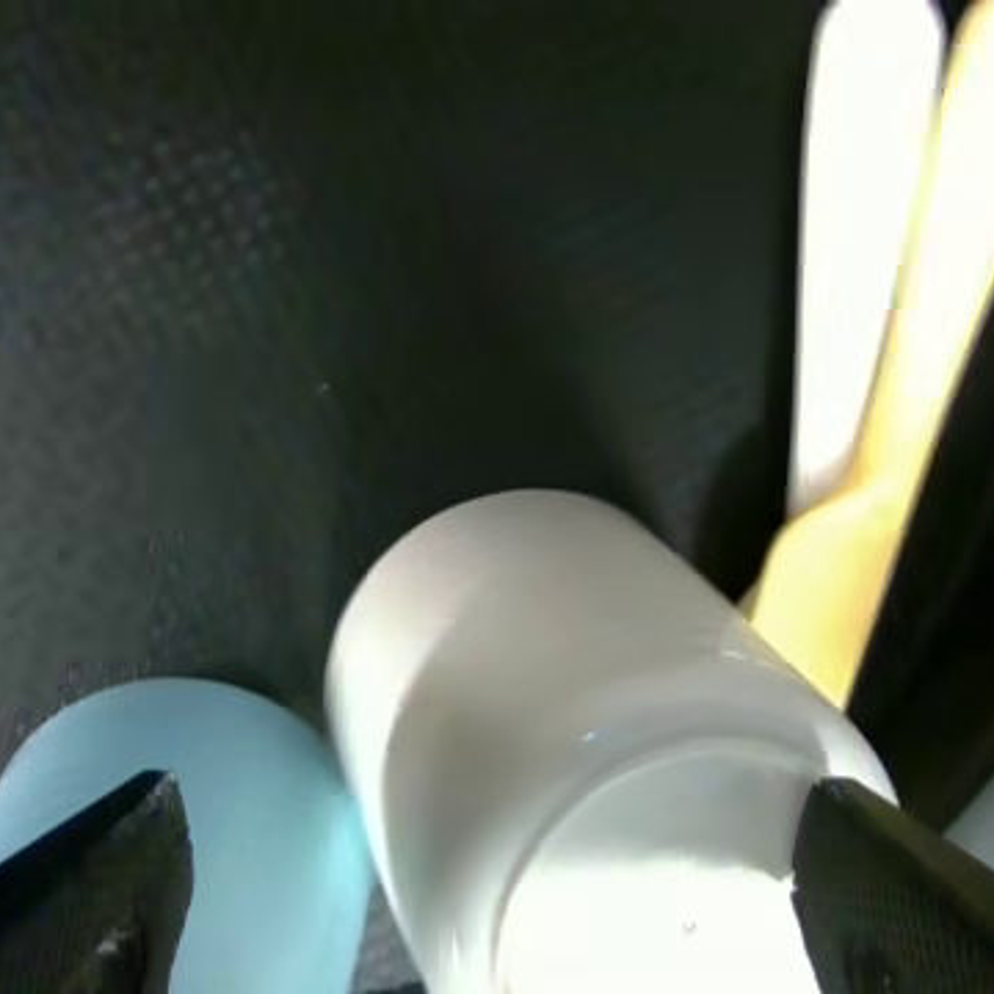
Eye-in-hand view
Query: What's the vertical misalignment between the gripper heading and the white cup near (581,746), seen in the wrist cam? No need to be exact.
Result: up by 1 cm
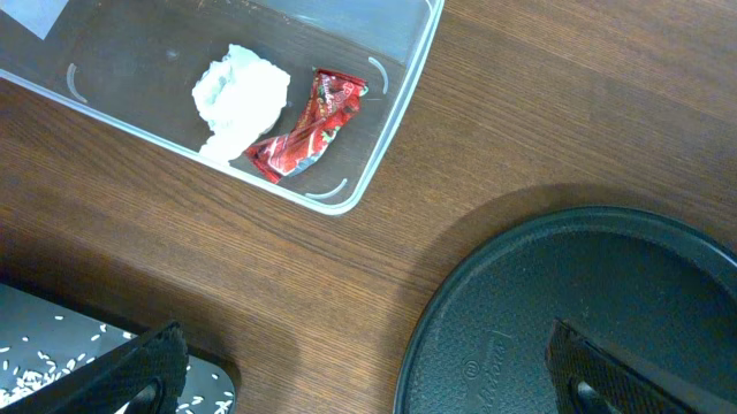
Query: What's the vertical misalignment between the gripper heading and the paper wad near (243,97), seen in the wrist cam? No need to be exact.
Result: up by 2 cm
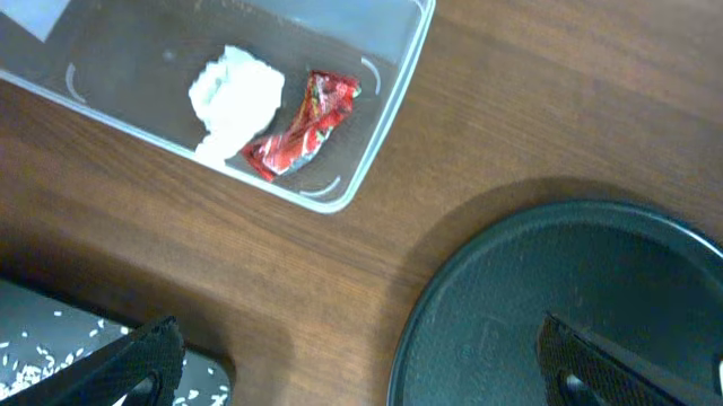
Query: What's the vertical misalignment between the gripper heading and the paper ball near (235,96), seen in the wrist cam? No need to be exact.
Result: up by 2 cm
